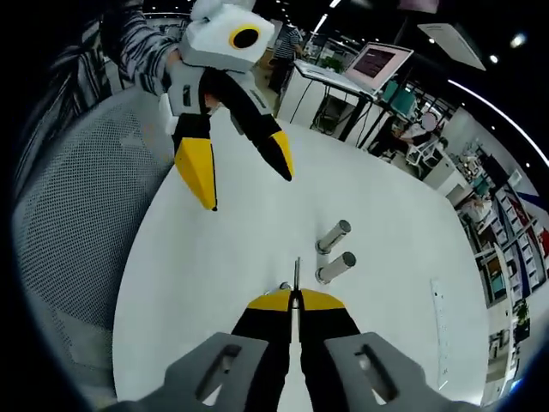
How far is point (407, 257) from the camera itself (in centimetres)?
31.9

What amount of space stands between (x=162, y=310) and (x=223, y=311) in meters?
0.074

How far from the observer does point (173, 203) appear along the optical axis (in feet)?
0.760

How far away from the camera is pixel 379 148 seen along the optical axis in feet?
6.436

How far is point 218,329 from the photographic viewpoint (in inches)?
6.26

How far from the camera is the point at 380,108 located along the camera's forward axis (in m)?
1.524

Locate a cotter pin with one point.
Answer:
(296, 275)

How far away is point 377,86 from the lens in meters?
0.431

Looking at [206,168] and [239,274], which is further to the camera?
[239,274]

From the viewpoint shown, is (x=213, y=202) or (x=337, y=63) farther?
(x=337, y=63)

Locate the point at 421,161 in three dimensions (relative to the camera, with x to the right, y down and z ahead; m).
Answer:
(2.532, -0.897, 2.591)

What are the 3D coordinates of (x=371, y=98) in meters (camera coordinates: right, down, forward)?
(0.265, -0.345, 0.438)

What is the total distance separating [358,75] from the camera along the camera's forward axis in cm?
52.4

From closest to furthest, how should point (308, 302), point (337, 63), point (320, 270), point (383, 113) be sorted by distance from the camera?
point (308, 302) < point (320, 270) < point (383, 113) < point (337, 63)

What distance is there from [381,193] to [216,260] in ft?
1.359

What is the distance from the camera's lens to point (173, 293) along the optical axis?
6.46 inches

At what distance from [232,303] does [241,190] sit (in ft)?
0.572

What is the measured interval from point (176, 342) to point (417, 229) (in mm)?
553
